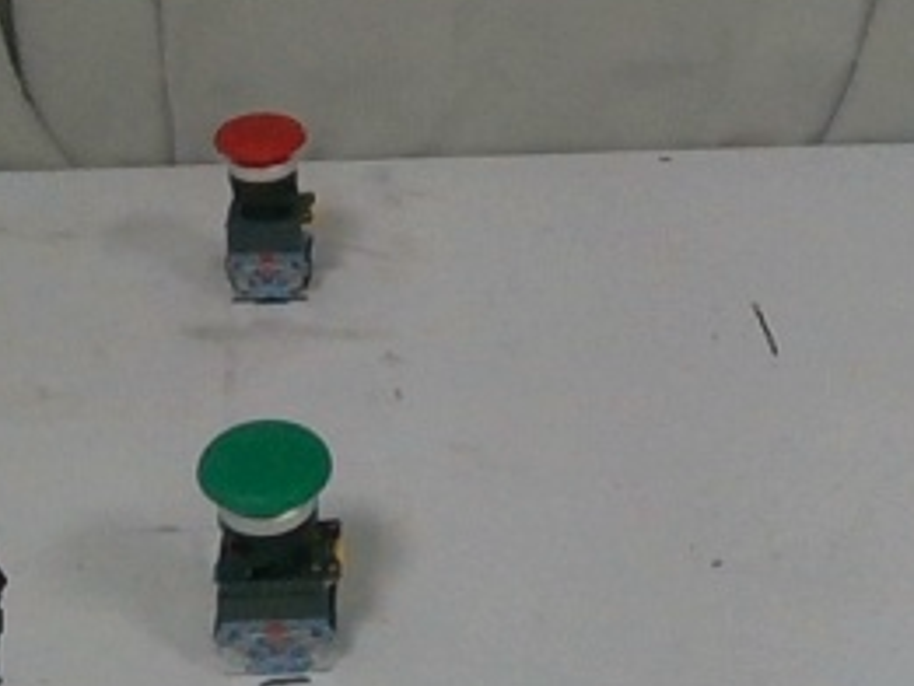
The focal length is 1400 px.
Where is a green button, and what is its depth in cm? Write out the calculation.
Pixel: (264, 470)
Endpoints: (197, 470), (330, 470)
Size in pixels = 330 − 197 = 133 px
Actual size ≈ 3.8 cm
Distance from the camera = focal length × actual size ÷ size in pixels = 1400 × 3.8 ÷ 133 = 40.0 cm
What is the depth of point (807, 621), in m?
0.45
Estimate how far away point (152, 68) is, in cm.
67.7
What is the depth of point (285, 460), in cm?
40.4
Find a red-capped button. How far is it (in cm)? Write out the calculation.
Pixel: (264, 138)
Endpoints: (215, 140), (306, 140)
Size in pixels = 306 − 215 = 91 px
Actual size ≈ 3.8 cm
Distance from the camera = focal length × actual size ÷ size in pixels = 1400 × 3.8 ÷ 91 = 58.5 cm
